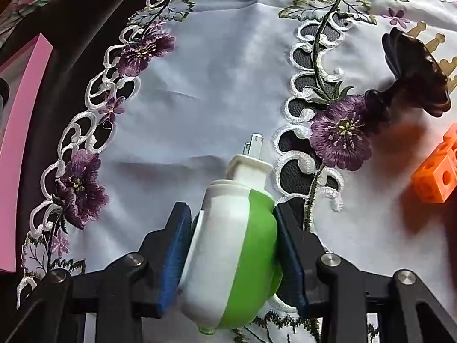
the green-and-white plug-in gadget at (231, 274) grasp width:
1.3 inches
